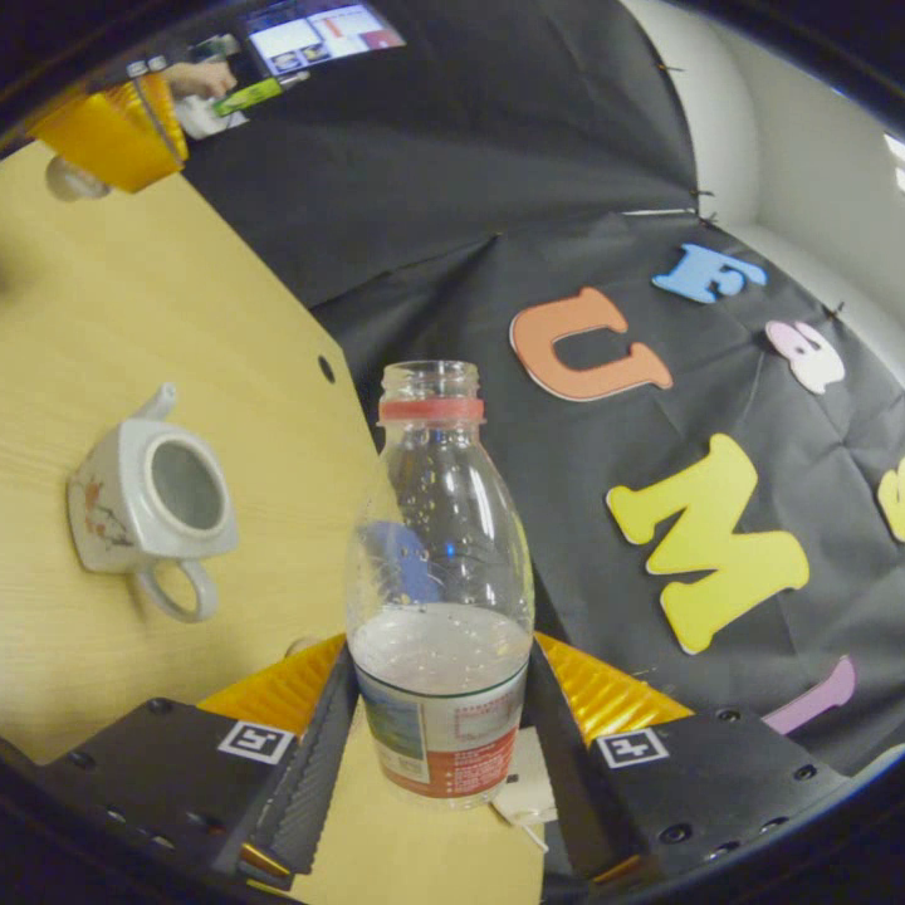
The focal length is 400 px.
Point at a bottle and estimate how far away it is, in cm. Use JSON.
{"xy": [439, 561], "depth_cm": 10.4}
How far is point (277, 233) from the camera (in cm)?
80.0
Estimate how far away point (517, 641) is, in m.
0.11
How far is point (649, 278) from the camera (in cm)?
98.8
